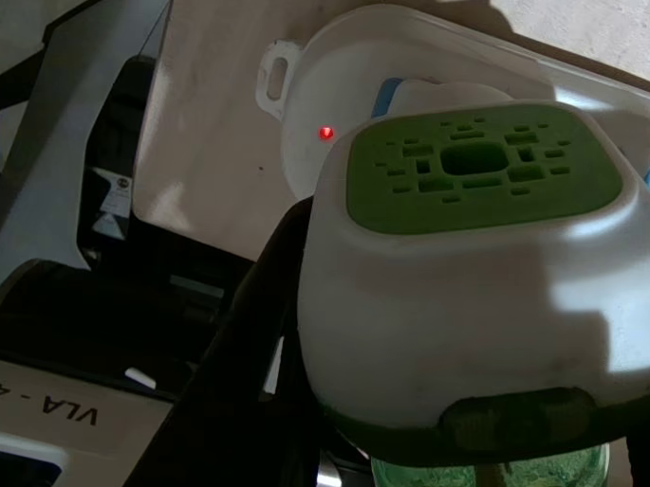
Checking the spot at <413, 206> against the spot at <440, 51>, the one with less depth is the spot at <413, 206>.
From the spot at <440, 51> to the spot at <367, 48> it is 1.7 centimeters.
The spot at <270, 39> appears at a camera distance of 17.6 centimeters.
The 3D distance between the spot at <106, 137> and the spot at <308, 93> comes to 79.7 centimeters.
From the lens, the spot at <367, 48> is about 14.0 centimeters away.
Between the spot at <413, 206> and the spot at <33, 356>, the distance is 40.7 centimeters.
